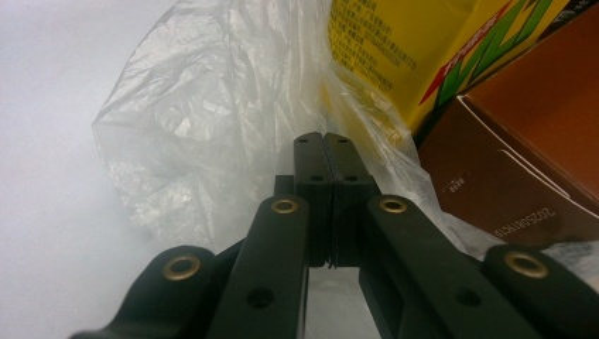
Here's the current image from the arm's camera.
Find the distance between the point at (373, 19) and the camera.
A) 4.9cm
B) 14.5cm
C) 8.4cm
C
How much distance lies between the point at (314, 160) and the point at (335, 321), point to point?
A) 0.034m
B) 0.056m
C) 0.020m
B
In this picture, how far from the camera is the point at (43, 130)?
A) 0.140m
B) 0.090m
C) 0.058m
A
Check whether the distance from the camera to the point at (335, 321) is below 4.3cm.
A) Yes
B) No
B
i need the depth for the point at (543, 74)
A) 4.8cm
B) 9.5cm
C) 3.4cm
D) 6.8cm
B
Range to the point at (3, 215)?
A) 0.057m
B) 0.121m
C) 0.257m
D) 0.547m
B
